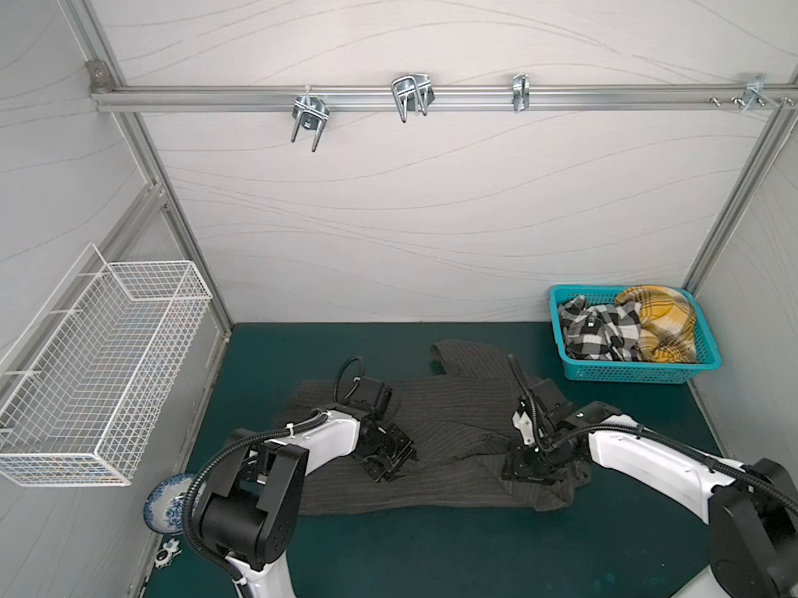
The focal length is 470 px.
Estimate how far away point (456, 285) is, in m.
1.188
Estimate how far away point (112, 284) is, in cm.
78.8
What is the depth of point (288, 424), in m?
0.561
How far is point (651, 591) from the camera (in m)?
0.820
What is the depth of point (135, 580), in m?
0.876
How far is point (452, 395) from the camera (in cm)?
108.5
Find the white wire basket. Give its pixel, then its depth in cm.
(92, 375), 72.0 cm
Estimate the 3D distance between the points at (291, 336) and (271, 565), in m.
0.812
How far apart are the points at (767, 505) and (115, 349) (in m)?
0.925
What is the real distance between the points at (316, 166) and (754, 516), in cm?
92.1
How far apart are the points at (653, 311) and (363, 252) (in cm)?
69.8
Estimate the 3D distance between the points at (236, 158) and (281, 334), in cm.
45.5
